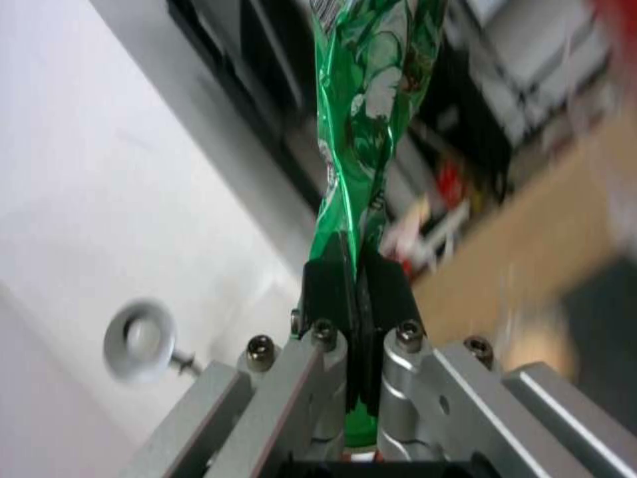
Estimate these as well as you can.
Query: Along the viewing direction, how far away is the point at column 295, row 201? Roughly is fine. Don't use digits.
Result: ninety-three centimetres
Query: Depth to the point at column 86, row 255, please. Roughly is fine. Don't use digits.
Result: ninety-five centimetres
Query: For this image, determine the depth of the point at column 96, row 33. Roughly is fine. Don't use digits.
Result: seventy-three centimetres
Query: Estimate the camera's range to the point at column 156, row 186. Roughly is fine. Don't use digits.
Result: eighty-two centimetres
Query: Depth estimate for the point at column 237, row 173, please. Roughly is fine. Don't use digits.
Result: eighty-one centimetres
